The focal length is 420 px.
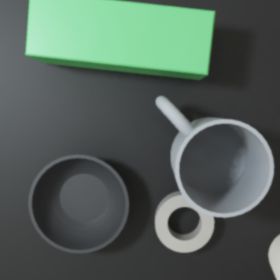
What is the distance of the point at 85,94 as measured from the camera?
0.396 metres

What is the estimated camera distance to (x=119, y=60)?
332 mm

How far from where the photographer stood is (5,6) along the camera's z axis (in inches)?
15.46

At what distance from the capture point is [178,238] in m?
0.389

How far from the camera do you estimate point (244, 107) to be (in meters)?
0.392

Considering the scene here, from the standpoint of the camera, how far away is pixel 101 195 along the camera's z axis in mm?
398

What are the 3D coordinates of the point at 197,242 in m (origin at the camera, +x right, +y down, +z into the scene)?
(0.054, 0.095, 0.383)

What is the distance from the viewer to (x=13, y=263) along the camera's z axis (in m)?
0.410

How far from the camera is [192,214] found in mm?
401

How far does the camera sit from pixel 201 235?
1.256 ft
